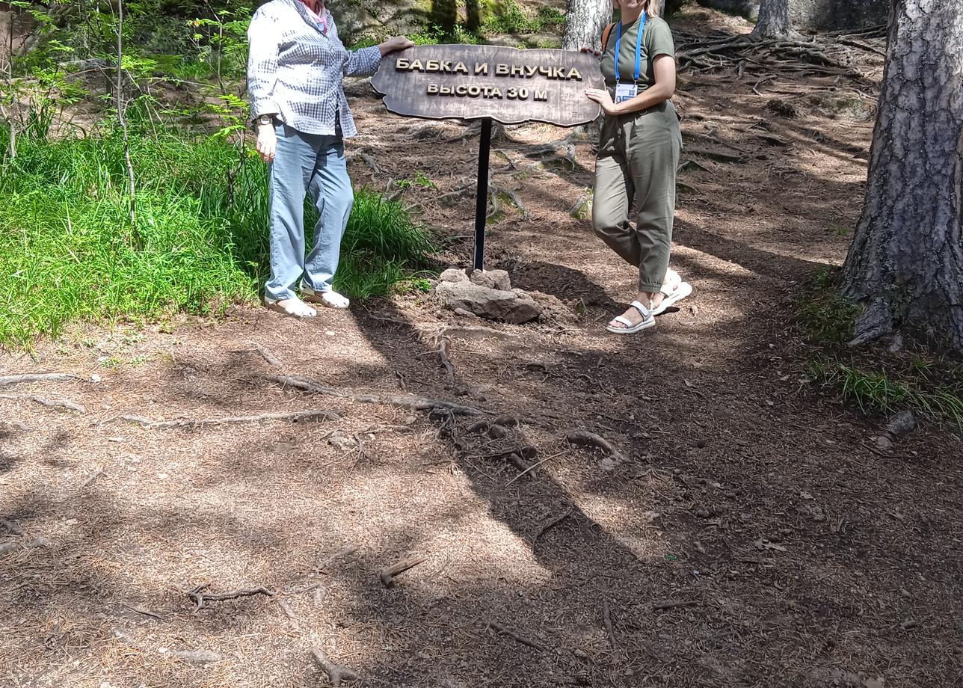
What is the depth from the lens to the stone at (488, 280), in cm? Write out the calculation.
Opposite edges: (469, 276), (510, 281)
Physical size across the line of sight ≈ 28.7 cm
Apparent size = √((510 − 469)² + (281 − 276)²) = 41 px
Focal length ≈ 810 px
Depth = focal length × physical size ÷ apparent size = 810 × 28.7 ÷ 41 = 567.0 cm
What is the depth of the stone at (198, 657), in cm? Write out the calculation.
Opposite edges: (174, 656), (221, 656)
Physical size across the line of sight ≈ 14.6 cm
Apparent size = 221 − 174 = 47 px
Depth = focal length × physical size ÷ apparent size = 810 × 14.6 ÷ 47 = 251.6 cm
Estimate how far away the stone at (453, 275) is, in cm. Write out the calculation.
Opposite edges: (439, 277), (468, 277)
Physical size across the line of sight ≈ 20.8 cm
Apparent size = 468 − 439 = 29 px
Depth = focal length × physical size ÷ apparent size = 810 × 20.8 ÷ 29 = 581.0 cm
